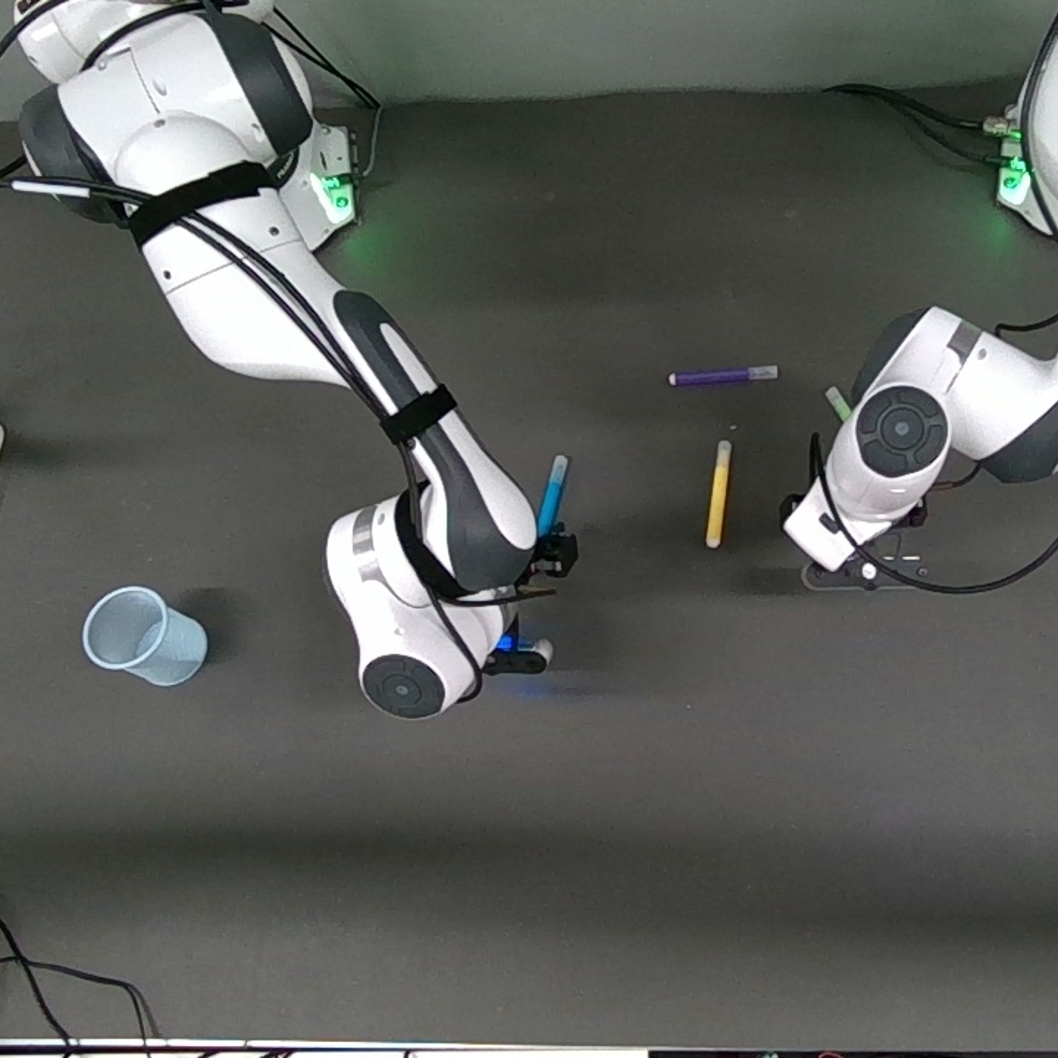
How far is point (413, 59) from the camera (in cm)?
130.6
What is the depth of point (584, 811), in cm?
100.7
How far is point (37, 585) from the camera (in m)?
1.124
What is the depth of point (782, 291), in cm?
121.6
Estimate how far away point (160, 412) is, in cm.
119.6
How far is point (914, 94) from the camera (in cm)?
131.0
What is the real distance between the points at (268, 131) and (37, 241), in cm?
76.6
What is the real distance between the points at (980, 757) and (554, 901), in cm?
46.7
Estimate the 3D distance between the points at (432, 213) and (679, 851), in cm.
87.0
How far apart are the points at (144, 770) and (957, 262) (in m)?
1.125
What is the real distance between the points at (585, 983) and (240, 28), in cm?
89.1
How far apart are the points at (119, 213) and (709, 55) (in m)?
0.846
